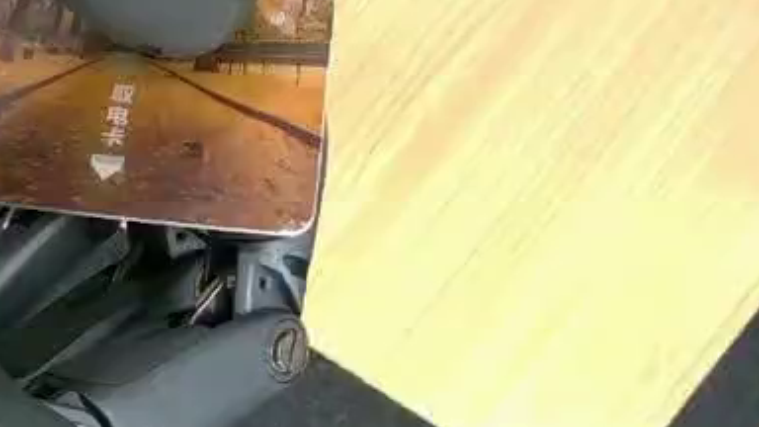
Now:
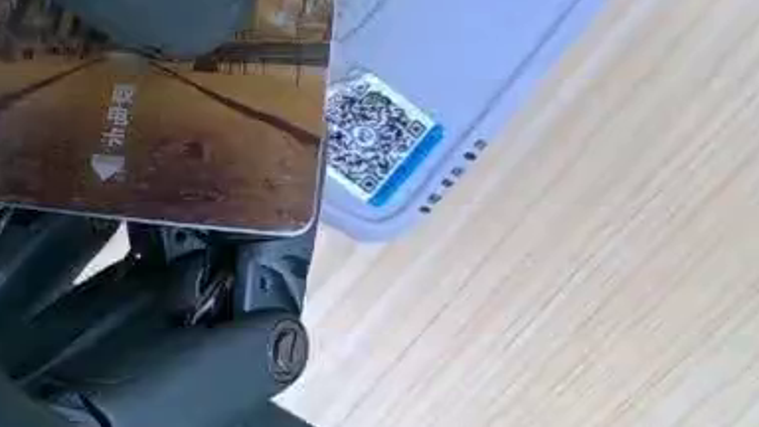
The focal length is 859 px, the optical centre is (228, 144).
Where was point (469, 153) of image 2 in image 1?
out of view
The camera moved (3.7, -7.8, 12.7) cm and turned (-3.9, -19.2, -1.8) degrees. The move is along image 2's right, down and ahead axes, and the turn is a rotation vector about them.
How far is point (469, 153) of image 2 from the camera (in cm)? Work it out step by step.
Match in image 1: out of view, so can't triangulate
Estimated depth ≈ 18.3 cm
